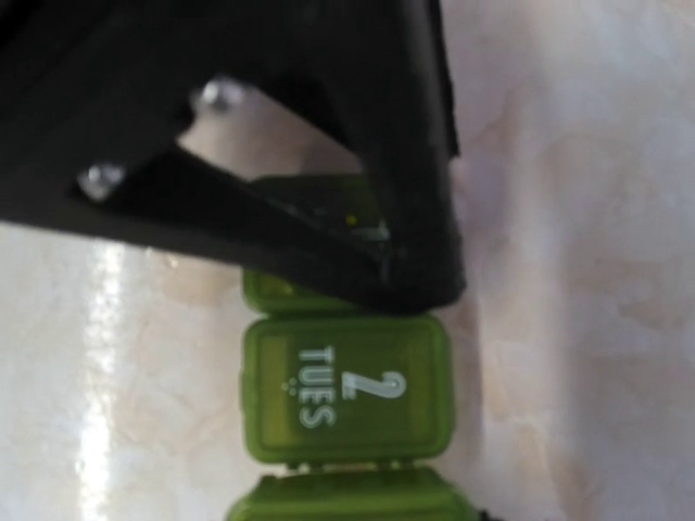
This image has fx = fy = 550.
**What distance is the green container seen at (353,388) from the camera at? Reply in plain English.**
The estimated depth of the green container seen at (353,388) from the camera is 0.105 m.

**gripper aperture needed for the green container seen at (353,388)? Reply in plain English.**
The width across the green container seen at (353,388) works out to 0.028 m.

